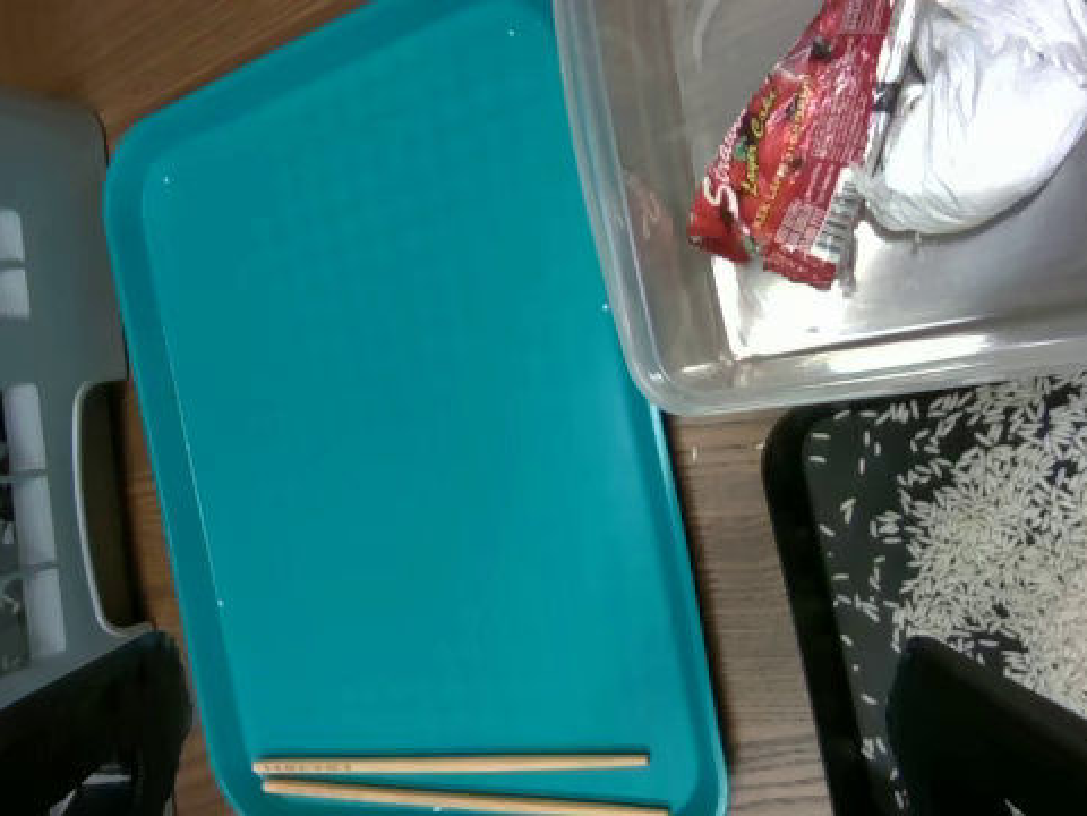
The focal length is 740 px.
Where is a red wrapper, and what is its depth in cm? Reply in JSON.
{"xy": [775, 205], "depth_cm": 27.1}
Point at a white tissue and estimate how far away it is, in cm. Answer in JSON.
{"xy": [990, 123], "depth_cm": 22.4}
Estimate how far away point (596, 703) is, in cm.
34.0
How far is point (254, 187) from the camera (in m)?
0.401
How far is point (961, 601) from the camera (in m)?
0.273
